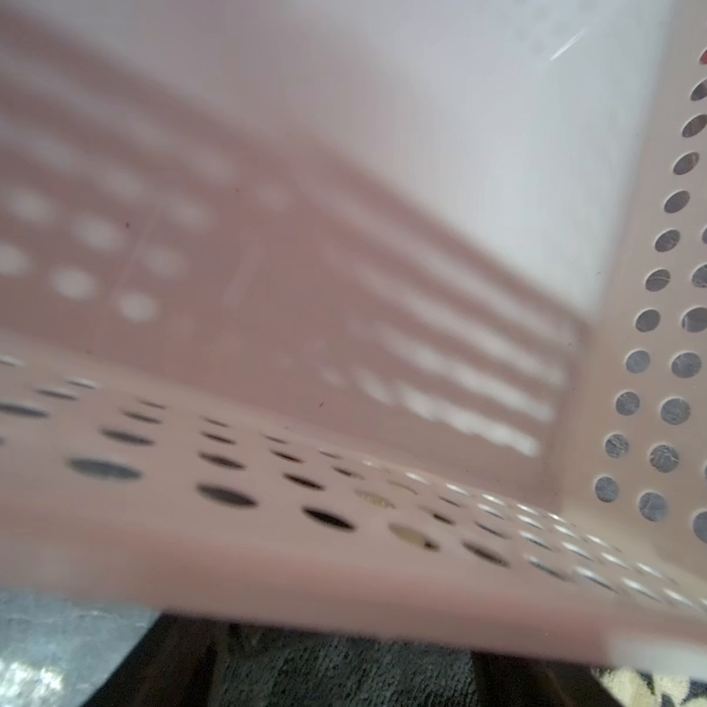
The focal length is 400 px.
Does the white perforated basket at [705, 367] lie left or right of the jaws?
right

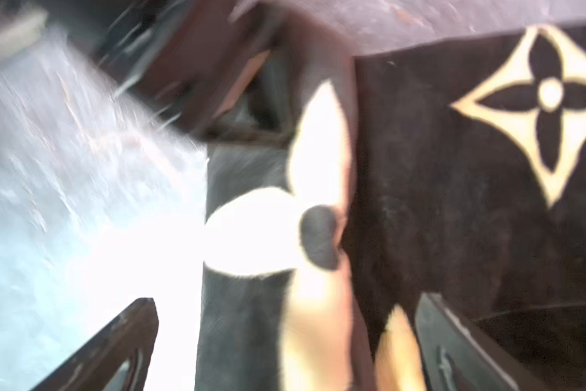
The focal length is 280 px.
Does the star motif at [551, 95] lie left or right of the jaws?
right

